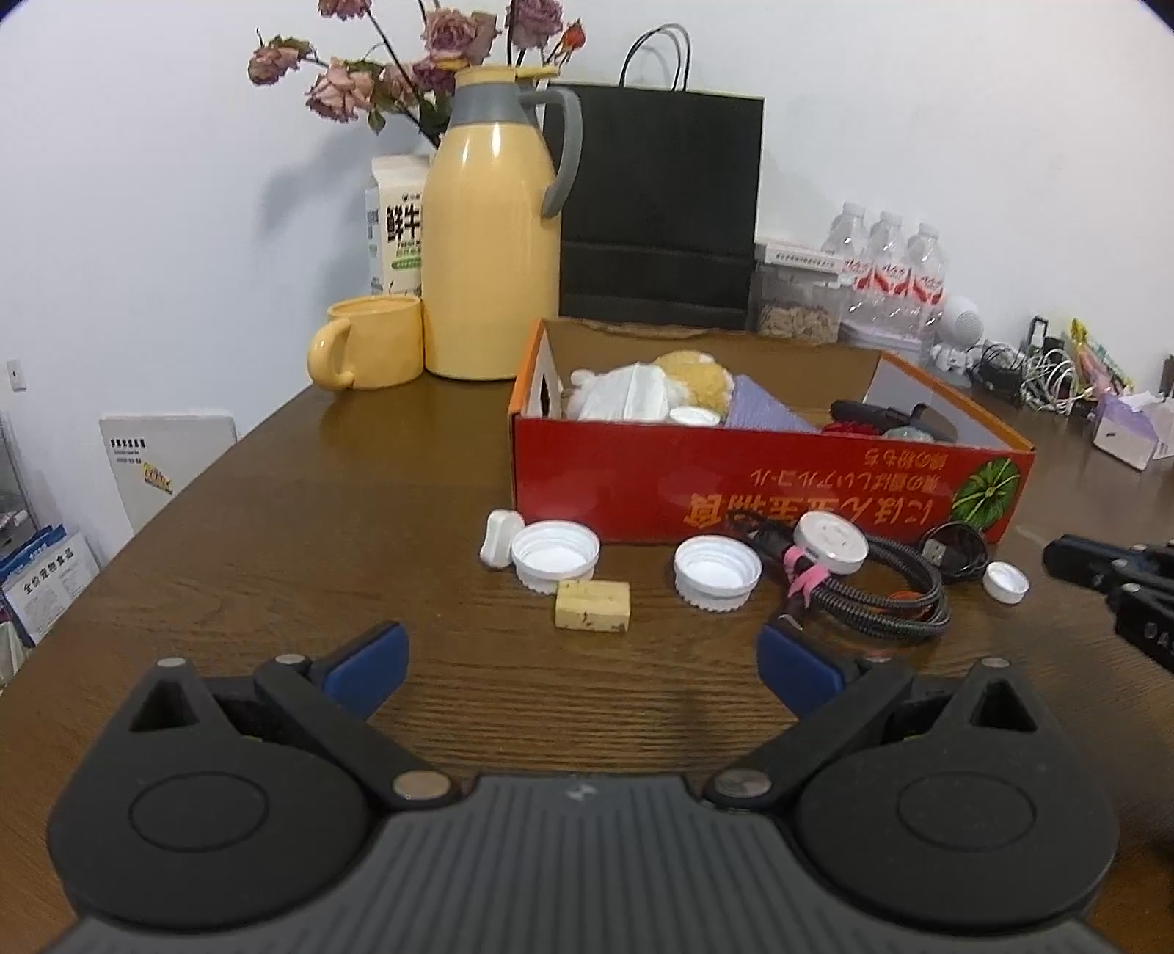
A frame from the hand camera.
### When adding a border on one side to centre the white puck, which side gets the border, left or right?
right

### A tool is carried from the yellow mug straight over to the small white cap at (1007, 582). Does it head left or right in the picture?
right

### Trimming the picture from its right side, which would disappear sooner: the small white cap at (1007, 582) or the yellow block at (593, 606)?
the small white cap

### For a time-of-flight sensor at the lens, would the yellow block at (593, 606) or the yellow jug return its echo earlier? Answer the yellow block at (593, 606) or the yellow jug.
the yellow block

### Would a depth camera at this viewpoint give the yellow jug a greater depth reading than the yellow block at (593, 606)?
yes

### With only the camera's flash lighting them and equally reflective surfaces, which should I tell someone will look dimmer, the small white cap at (1007, 582) or the yellow mug?
the yellow mug

